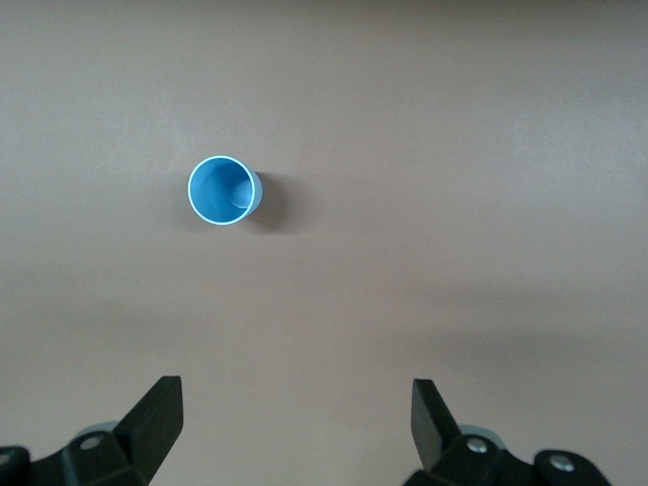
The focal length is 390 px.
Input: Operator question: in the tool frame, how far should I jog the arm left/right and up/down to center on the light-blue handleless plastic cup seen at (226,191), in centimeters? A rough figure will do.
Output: 13cm left / 9cm up
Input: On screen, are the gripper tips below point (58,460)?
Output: no
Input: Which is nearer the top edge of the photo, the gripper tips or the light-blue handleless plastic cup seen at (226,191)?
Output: the light-blue handleless plastic cup seen at (226,191)
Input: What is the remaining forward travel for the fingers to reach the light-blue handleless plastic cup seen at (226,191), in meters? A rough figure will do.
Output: 0.40m
